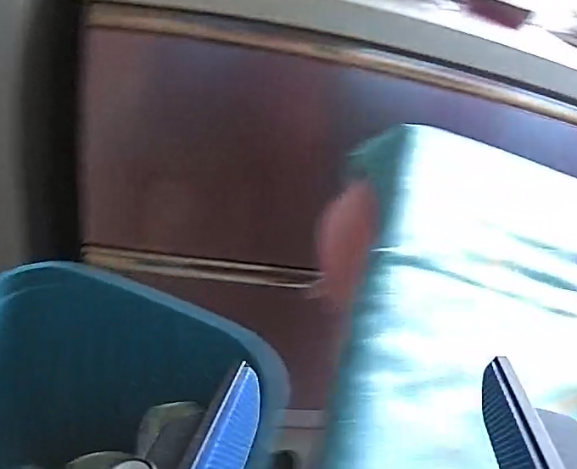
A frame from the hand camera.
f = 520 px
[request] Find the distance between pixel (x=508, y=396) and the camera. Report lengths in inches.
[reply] 3.8
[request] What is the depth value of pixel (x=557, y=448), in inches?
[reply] 3.1
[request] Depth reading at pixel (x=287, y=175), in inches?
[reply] 24.8
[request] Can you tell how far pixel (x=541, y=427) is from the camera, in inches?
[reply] 3.3
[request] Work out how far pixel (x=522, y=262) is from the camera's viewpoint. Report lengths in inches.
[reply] 11.8
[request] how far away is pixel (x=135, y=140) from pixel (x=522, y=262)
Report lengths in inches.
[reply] 17.9
